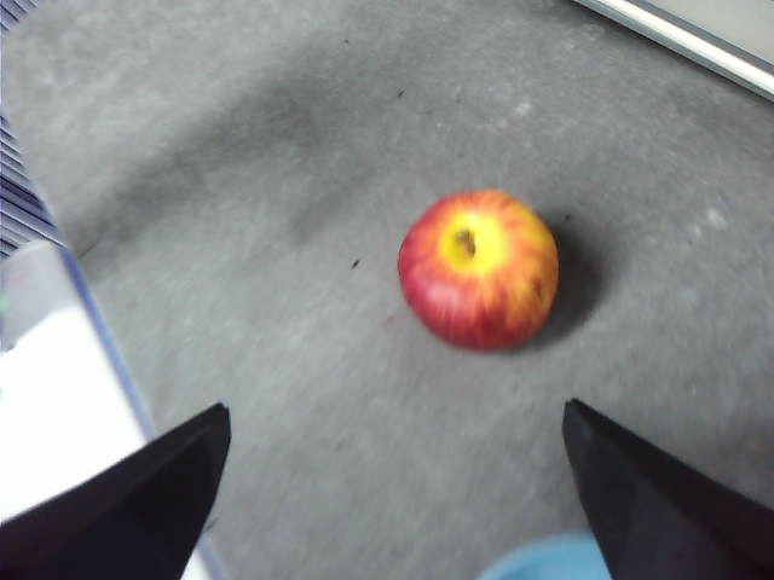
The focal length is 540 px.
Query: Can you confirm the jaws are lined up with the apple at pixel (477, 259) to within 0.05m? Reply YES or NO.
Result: YES
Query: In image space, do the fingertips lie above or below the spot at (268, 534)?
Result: above
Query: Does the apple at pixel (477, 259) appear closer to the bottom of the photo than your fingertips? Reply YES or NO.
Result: NO
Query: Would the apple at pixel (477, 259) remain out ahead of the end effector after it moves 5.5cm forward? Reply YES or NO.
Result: YES
